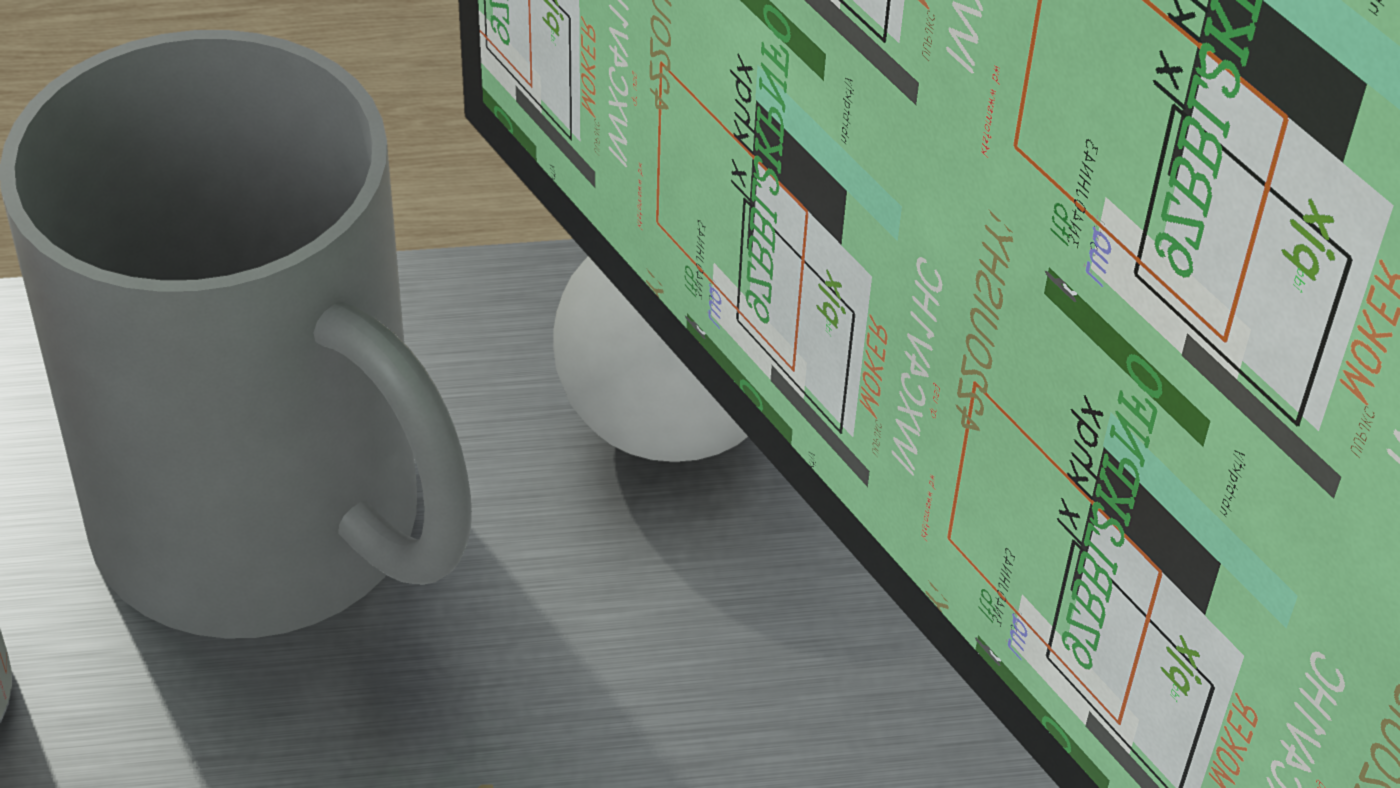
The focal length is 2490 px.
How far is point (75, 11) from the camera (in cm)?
178.3
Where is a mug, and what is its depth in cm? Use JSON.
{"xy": [242, 372], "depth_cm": 50.6}
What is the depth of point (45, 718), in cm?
55.6
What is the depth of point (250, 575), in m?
0.56
